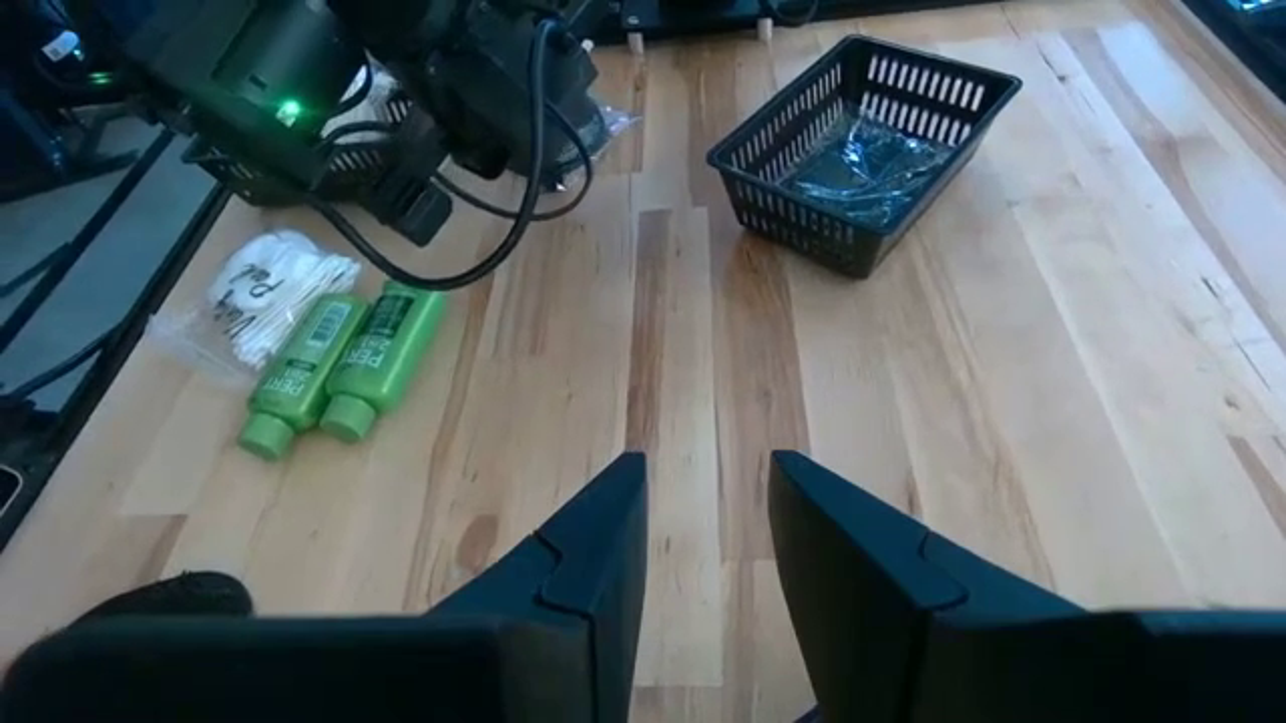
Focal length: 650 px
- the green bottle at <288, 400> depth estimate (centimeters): 32.9
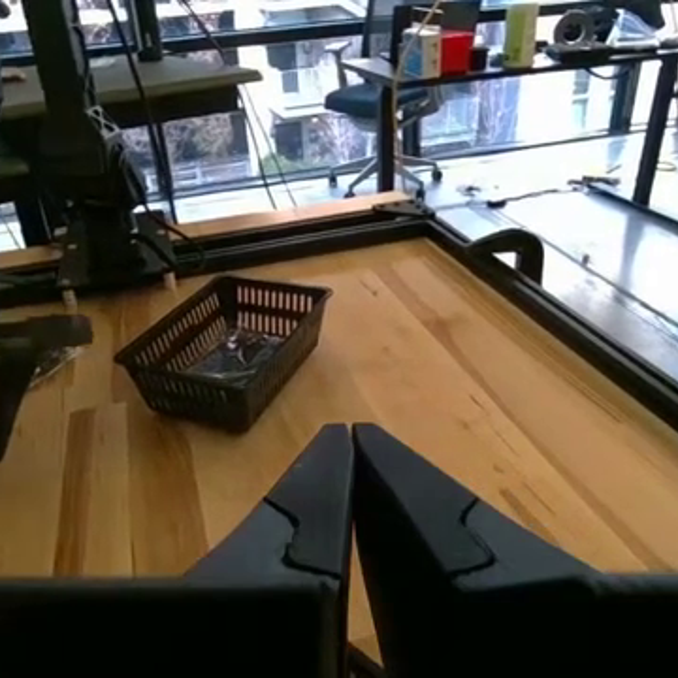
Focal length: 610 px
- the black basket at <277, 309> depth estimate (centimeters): 53.8
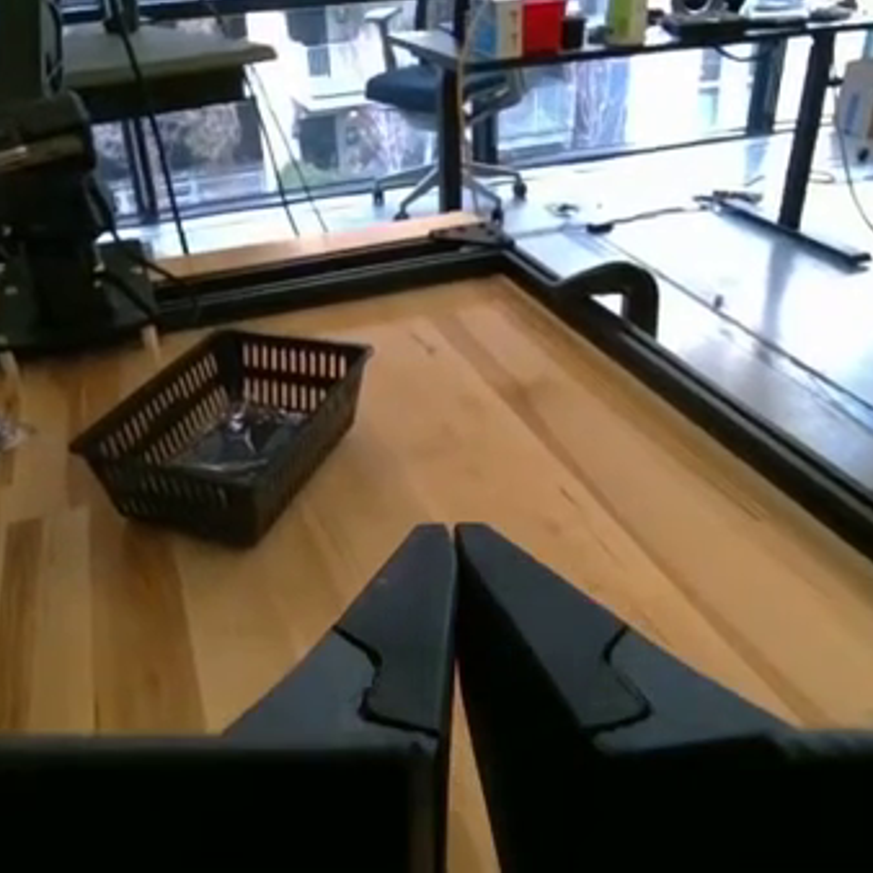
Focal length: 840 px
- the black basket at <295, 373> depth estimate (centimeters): 53.6
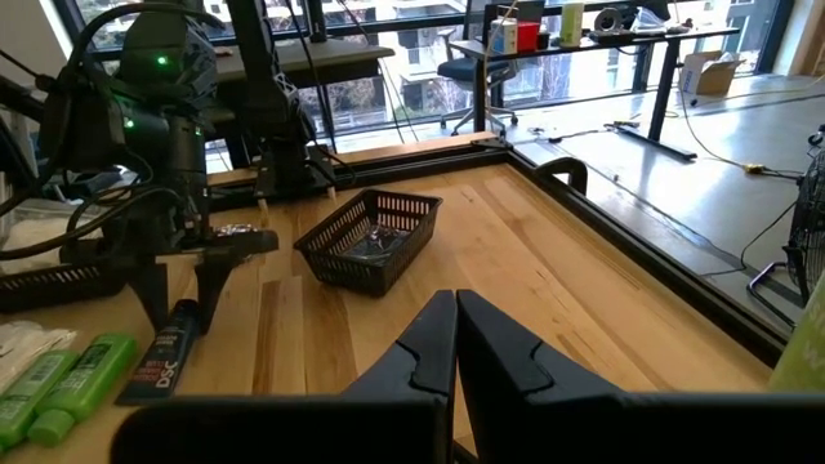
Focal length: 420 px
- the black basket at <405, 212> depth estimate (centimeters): 53.8
